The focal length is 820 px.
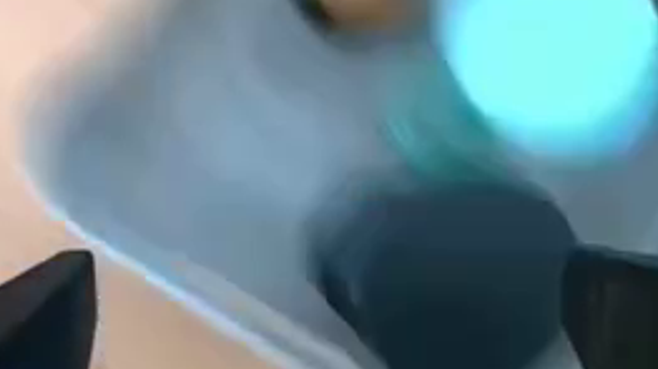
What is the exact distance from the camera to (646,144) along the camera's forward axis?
271 millimetres

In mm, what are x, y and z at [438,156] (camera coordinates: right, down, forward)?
(34, -9, 264)

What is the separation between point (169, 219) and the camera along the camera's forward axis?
0.840 ft

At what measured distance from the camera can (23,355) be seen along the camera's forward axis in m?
0.08

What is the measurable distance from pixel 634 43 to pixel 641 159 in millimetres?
110

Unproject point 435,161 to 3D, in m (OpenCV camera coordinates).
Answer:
(0.033, -0.007, 0.264)

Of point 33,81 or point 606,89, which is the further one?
point 33,81

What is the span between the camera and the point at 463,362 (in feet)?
0.63

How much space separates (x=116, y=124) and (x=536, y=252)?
0.13m

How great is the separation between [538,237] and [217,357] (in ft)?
0.37

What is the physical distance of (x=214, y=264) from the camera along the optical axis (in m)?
0.26

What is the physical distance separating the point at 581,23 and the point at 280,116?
11.3 cm

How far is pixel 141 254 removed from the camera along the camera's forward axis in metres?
0.26

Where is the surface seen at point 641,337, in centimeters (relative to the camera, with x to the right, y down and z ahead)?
(3.4, 1.7, 9.2)

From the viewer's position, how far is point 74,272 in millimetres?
98

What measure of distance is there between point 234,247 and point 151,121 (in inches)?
1.88

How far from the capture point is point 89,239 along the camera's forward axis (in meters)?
0.25

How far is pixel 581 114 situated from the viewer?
0.558ft

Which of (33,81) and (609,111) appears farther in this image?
(33,81)

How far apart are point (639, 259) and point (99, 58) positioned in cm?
19.9
